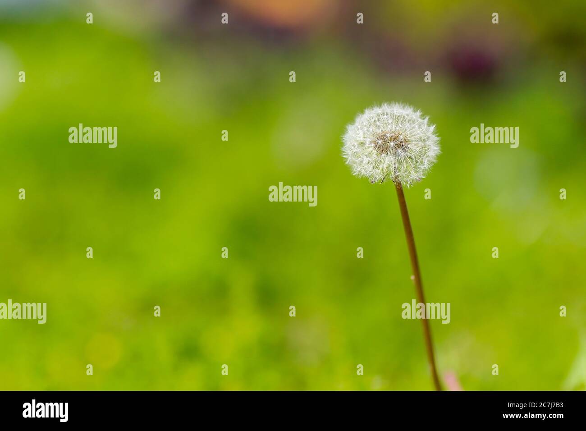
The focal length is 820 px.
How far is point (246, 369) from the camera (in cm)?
53.3
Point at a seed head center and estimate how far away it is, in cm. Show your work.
Pixel: (389, 142)
Edges: (373, 144), (406, 141)
Apparent size = √((406 - 373)² + (144 - 141)²) = 33 px
Physical size ≈ 1.6 cm
Distance from the camera = focal length · physical size / apparent size = 820 · 1.6 / 33 = 39.8 cm
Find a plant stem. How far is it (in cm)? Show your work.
Pixel: (417, 281)
Edges: (398, 181), (438, 389)
Apparent size = √((438 - 398)² + (389 - 181)²) = 212 px
Physical size ≈ 9.5 cm
Distance from the camera = focal length · physical size / apparent size = 820 · 9.5 / 212 = 36.7 cm
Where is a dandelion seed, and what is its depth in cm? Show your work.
Pixel: (391, 144)
Edges: (344, 143), (439, 145)
Apparent size = √((439 - 344)² + (145 - 143)²) = 95 px
Physical size ≈ 4.6 cm
Distance from the camera = focal length · physical size / apparent size = 820 · 4.6 / 95 = 39.7 cm
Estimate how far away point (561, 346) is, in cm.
56.9
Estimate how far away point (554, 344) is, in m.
0.574
